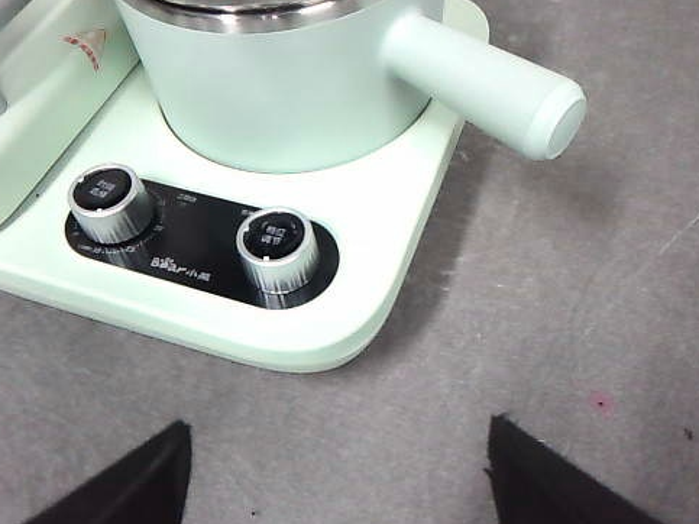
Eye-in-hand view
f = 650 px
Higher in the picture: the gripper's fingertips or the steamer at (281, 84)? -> In the picture, the steamer at (281, 84) appears higher than the gripper's fingertips.
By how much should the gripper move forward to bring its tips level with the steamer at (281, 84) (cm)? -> Roughly 18.4cm ahead of the tips.
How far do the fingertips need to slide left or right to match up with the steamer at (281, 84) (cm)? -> Maybe 2.3cm left.
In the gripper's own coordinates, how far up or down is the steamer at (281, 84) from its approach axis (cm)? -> The gripper should go 5.1cm up.
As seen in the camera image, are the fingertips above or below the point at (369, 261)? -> The fingertips appear below the point at (369, 261) in the camera image.
